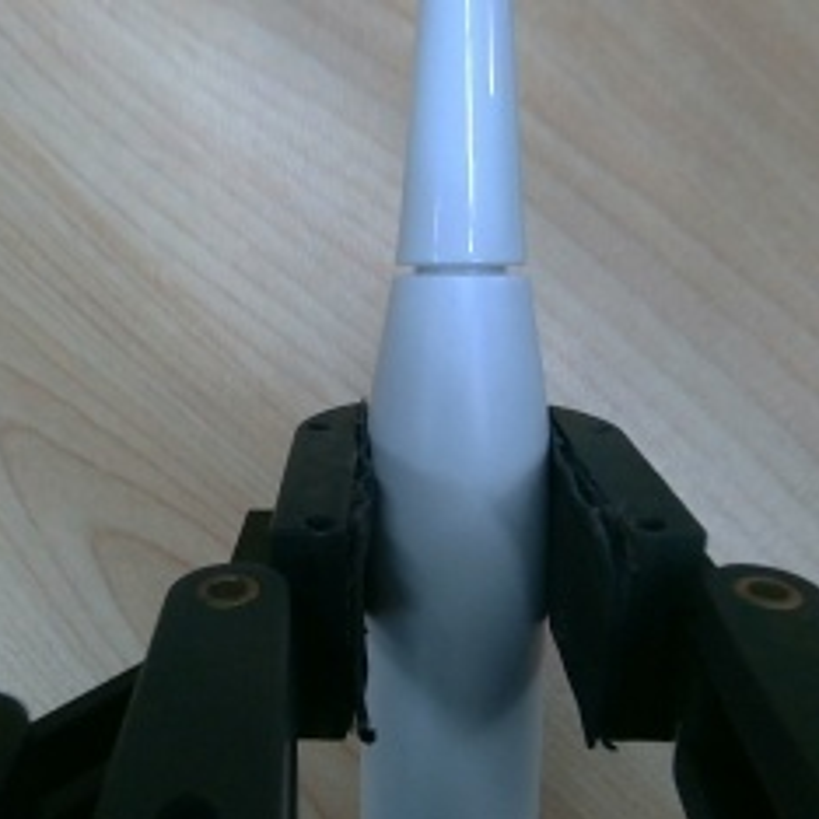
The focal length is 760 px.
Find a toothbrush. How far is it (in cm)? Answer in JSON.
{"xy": [456, 407], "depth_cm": 8.6}
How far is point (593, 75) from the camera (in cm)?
15.3
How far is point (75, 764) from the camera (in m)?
0.06
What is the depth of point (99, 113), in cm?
15.5
